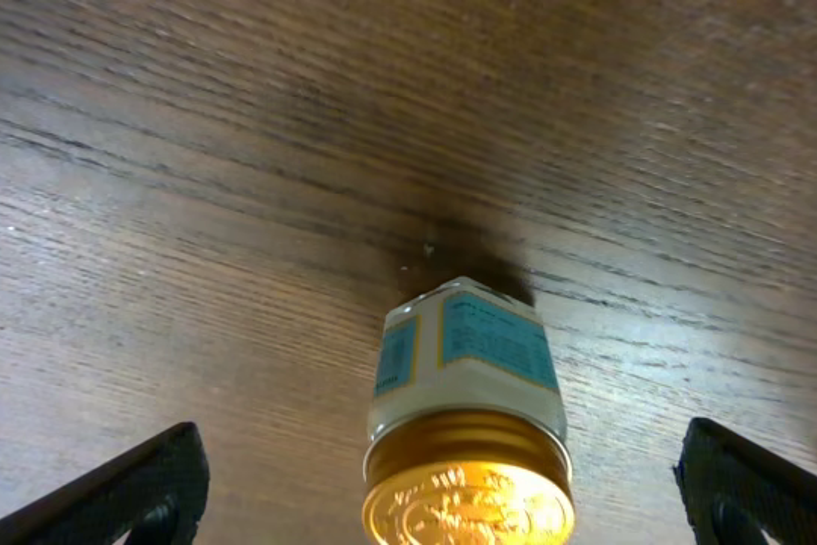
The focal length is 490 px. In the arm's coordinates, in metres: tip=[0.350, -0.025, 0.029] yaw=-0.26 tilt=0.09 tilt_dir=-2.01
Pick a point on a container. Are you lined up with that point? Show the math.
Container: at (468, 459)
Spot straight below the gripper: (444, 447)
Error right in the image ≈ 0.004 m
Error up in the image ≈ 0.011 m, after correcting for the viewing angle (in raw pixels, the point is below the landing spot)
Image right, in the arm's axes = (cos(yaw), sin(yaw)) = (cos(-0.26), sin(-0.26)) = (0.966, -0.257)
Image up, in the arm's axes = (-sin(yaw), cos(yaw)) = (0.257, 0.966)
Move = error right × image right + error up × image up = 0.004 × (0.966, -0.257) + 0.011 × (0.257, 0.966) = (0.007, 0.010) m
New position = tip + move = (0.350, -0.025) + (0.007, 0.010) = (0.357, -0.015) m
Distance to move = √(0.007² + 0.010²) = 0.012 m
Lined up (within 0.02 m)? 0.012 < 0.02, so yes
